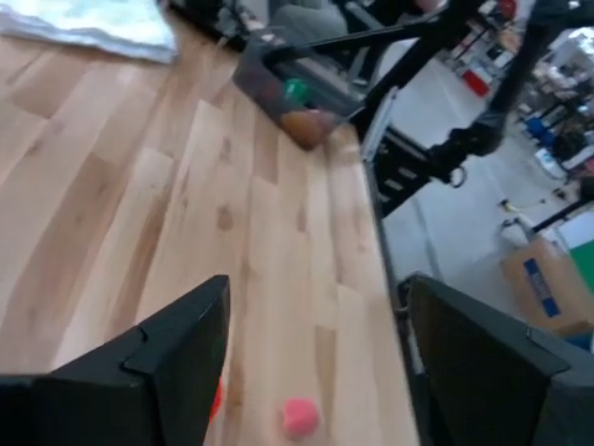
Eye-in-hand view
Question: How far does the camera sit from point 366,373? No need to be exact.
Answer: Approximately 47 cm.

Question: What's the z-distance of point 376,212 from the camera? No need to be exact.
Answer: Approximately 69 cm.

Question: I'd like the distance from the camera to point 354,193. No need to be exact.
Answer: Approximately 68 cm.

